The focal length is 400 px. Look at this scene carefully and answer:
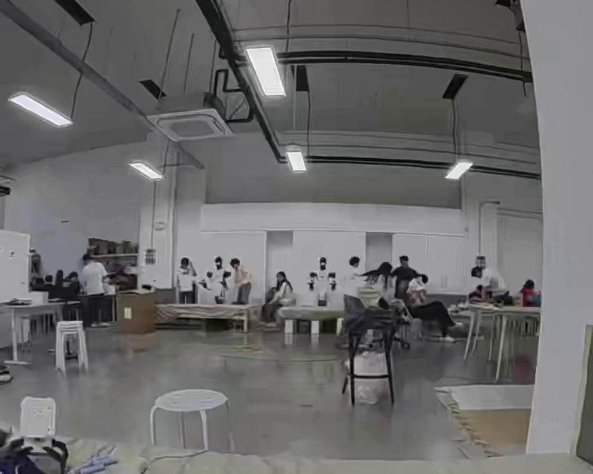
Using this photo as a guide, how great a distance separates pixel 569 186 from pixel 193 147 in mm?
9131

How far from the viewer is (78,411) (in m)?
2.583

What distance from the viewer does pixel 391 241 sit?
8.605 meters

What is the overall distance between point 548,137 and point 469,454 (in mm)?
1728

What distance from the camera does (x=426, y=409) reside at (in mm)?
2796

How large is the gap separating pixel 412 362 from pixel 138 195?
7.509 m

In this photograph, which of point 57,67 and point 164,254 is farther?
point 164,254

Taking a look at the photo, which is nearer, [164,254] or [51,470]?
[51,470]

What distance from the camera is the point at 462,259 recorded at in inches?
330.54

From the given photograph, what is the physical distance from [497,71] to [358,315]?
3.774 meters

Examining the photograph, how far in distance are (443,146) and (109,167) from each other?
8257mm

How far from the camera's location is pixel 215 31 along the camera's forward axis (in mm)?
4105

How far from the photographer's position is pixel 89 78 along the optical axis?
5.861 m

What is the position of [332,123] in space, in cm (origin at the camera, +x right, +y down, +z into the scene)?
(85.1, -286.4, 979.2)

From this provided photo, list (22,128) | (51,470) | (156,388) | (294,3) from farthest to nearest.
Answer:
(22,128)
(294,3)
(156,388)
(51,470)

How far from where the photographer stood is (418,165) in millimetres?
8809

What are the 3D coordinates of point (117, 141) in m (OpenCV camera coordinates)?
(-4.633, -2.672, 9.823)

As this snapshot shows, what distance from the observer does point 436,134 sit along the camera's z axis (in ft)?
31.292

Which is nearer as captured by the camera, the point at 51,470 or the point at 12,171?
the point at 51,470

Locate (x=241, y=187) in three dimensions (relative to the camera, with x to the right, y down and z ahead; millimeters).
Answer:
(-1268, -1159, 9196)

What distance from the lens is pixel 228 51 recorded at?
4.501 metres

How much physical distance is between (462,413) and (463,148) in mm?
8059

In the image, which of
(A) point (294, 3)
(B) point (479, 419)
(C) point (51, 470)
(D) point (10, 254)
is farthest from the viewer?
(A) point (294, 3)
